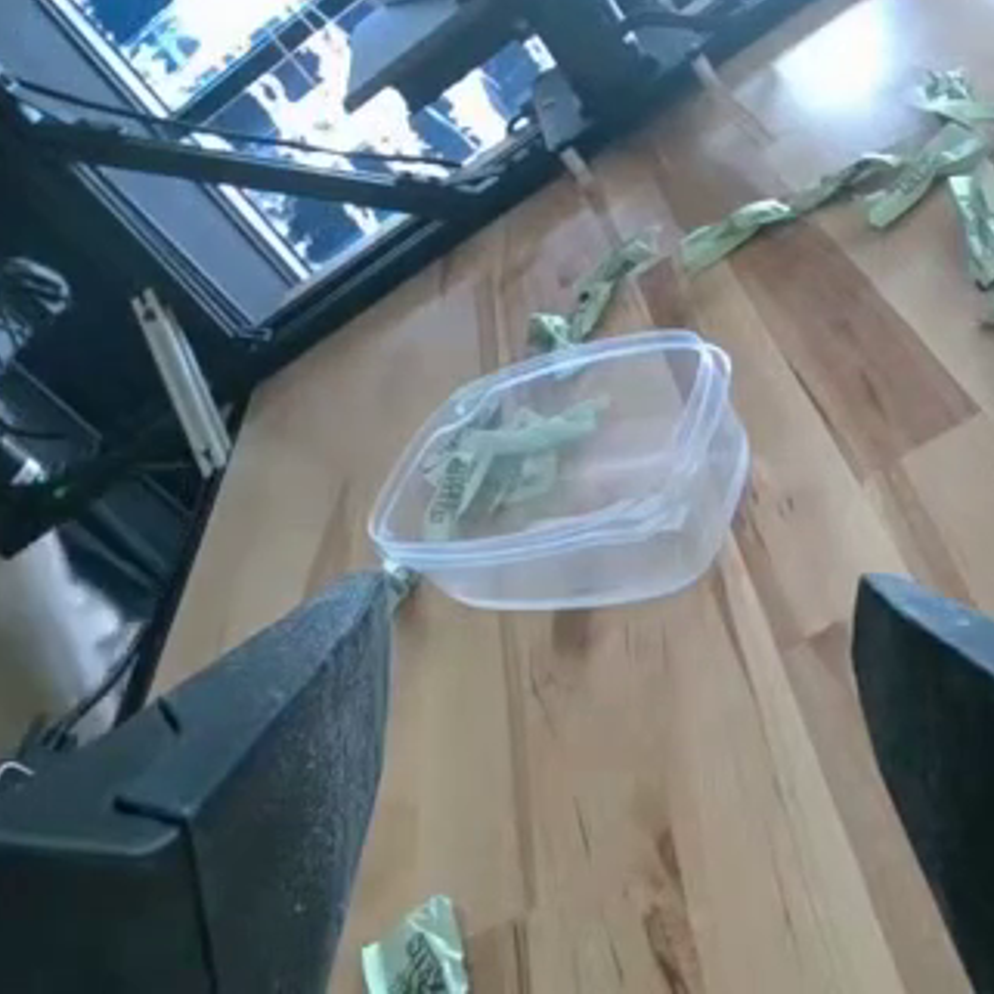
fingertip-to-container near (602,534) distance = 8.3 in
